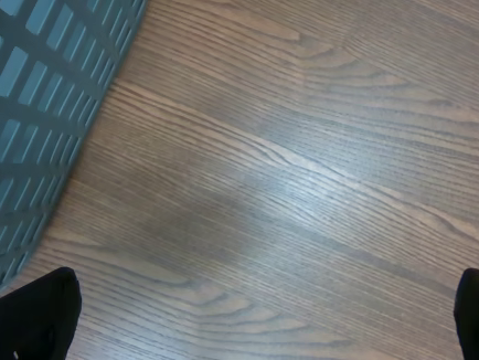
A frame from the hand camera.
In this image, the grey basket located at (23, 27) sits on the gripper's left.
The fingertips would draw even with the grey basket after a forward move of 11.8 cm.
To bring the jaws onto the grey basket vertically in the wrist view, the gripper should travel 5.5 cm up.
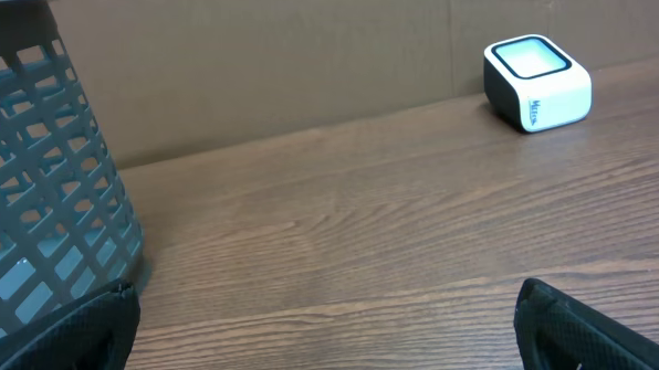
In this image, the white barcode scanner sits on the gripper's right.
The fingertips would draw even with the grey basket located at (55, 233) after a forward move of 14.6 cm.
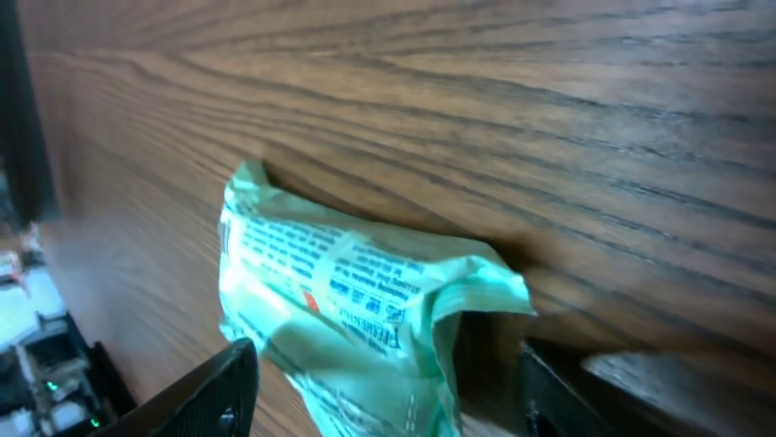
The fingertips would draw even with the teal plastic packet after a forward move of 0.5 cm.
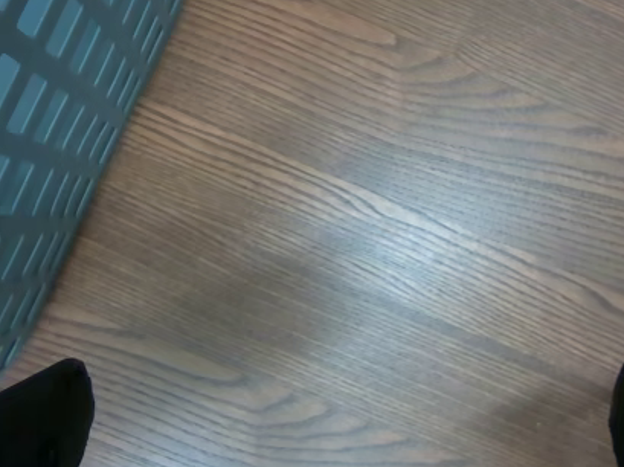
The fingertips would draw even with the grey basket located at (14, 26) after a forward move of 11.8 cm.
